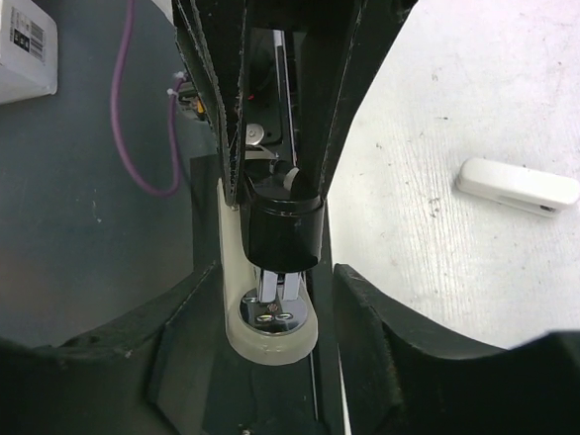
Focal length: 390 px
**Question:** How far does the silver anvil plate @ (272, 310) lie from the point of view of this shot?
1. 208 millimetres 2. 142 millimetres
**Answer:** 2

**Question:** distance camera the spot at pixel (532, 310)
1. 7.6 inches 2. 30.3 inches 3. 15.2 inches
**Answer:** 3

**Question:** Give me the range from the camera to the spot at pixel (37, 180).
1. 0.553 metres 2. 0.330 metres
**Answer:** 1

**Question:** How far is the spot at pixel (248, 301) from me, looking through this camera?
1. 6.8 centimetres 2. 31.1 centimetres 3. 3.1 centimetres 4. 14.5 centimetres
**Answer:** 4

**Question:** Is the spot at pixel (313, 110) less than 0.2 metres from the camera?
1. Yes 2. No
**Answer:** 1

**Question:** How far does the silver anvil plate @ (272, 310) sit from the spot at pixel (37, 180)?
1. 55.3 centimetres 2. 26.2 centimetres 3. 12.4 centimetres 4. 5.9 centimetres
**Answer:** 1

